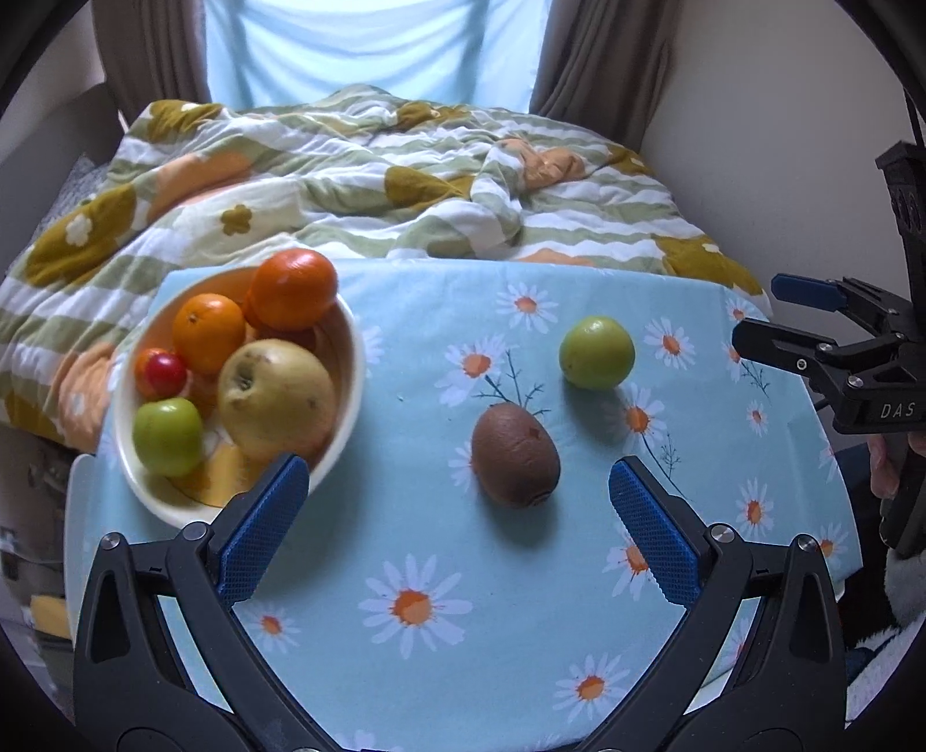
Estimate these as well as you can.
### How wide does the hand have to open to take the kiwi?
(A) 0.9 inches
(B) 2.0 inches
(B) 2.0 inches

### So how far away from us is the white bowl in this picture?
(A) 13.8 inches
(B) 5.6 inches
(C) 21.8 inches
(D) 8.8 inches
(D) 8.8 inches

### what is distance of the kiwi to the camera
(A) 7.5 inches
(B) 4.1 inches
(A) 7.5 inches

